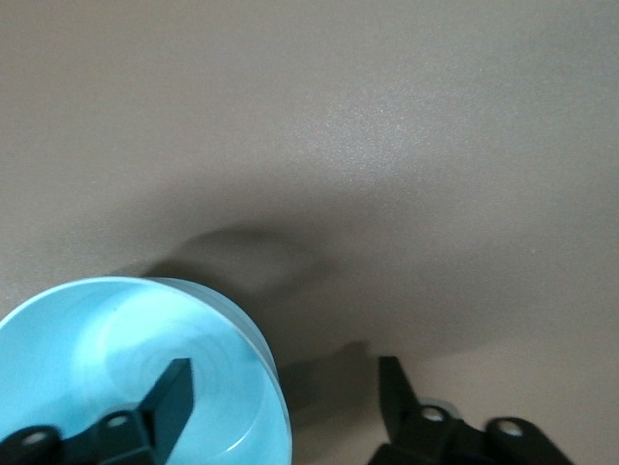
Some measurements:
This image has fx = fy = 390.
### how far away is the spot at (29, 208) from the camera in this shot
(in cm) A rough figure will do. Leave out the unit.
18

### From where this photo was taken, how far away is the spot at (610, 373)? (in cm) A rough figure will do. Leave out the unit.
17

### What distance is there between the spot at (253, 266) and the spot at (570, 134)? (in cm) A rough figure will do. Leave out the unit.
15

